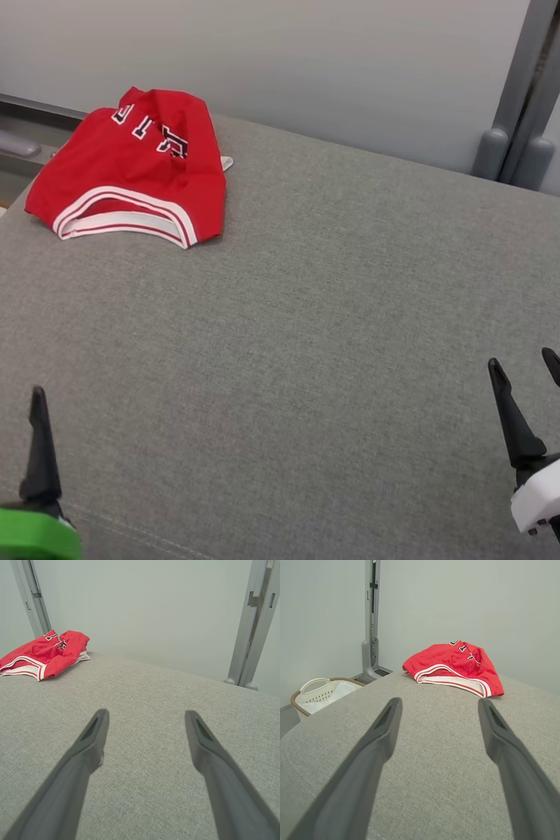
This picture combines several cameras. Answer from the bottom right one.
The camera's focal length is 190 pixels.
<question>What would the garment at (455,666) measure tip to tip? Reply in plain English.</question>
<answer>In the real world, the longest dimension of the garment at (455,666) is about 21.0 centimetres.</answer>
<question>Next: the basket at (319,694) or the garment at (455,666), which is closer to the camera? Reply in plain English.</question>
<answer>From the camera's viewpoint, the closer of the basket at (319,694) and the garment at (455,666) is the garment.</answer>
<question>Straight-line distance, the garment at (455,666) to the basket at (319,694)? Reply in plain English.</question>
<answer>The actual distance between the garment at (455,666) and the basket at (319,694) is close to 57.0 centimetres.</answer>
